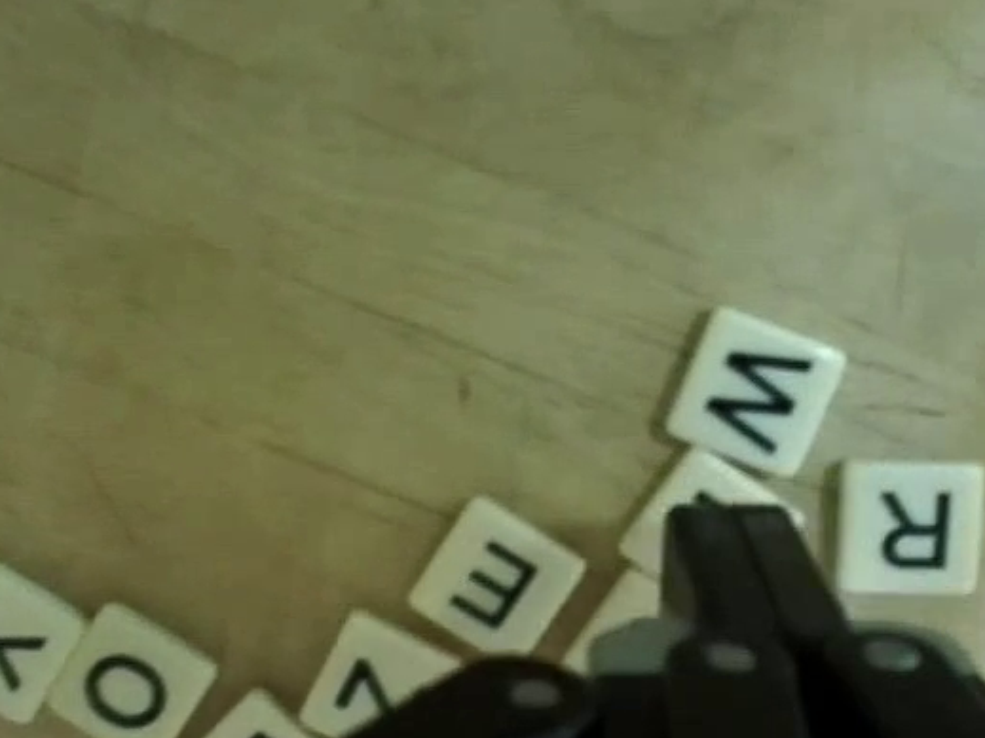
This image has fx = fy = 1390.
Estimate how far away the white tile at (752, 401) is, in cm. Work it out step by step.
Actual span ≈ 1.9 cm
Edges: (729, 460), (782, 328)
Span in pixels = √((782 - 729)² + (460 - 328)²) = 142 px
Distance from the camera = focal length · actual span / span in pixels = 1390 · 1.9 / 142 = 18.6 cm
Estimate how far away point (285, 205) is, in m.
0.187
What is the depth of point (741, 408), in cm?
18.6
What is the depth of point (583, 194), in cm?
18.5
